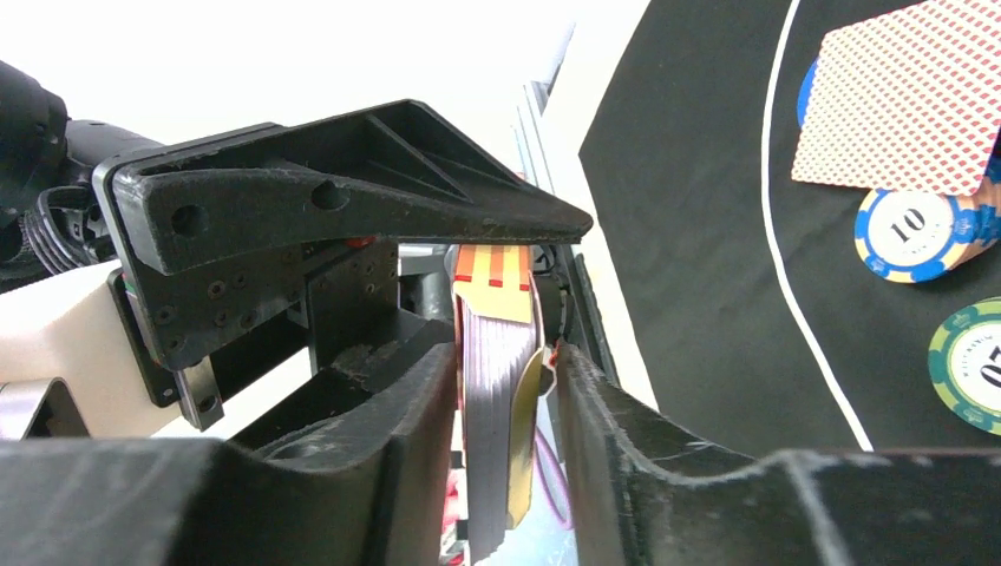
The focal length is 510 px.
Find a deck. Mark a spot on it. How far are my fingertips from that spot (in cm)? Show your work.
Where the fingertips would meet: pixel (503, 380), depth ≈ 14.8 cm
Deck: pixel (496, 401), depth ≈ 13.0 cm
Ahead = object depth - fingertip depth = 13.0 - 14.8 = -1.8 cm
Right of the fingertips ≈ -0.2 cm
Down from the fingertips ≈ 0.2 cm
Total distance = sqrt(ahead^2 + right^2 + down^2) = sqrt((-1.8)^2 + (-0.2)^2 + 0.2^2) = 1.8 cm
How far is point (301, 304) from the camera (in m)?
0.177
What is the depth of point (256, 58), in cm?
53.1
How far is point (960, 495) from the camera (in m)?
0.032
